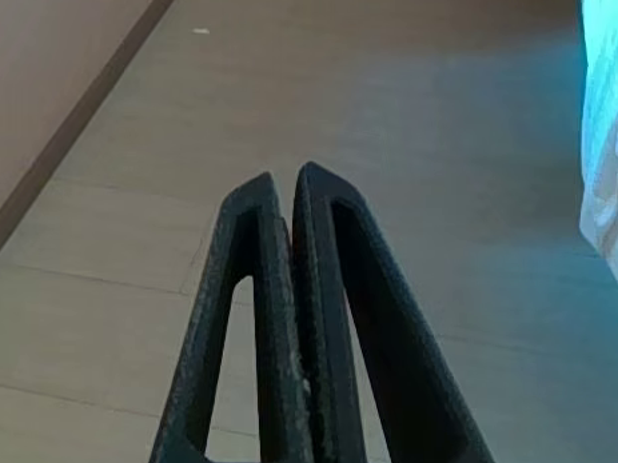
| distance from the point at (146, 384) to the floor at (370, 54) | 82 cm |
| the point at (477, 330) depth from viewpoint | 106 cm |
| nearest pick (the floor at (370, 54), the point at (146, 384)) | the point at (146, 384) |
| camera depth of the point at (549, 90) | 150 cm |
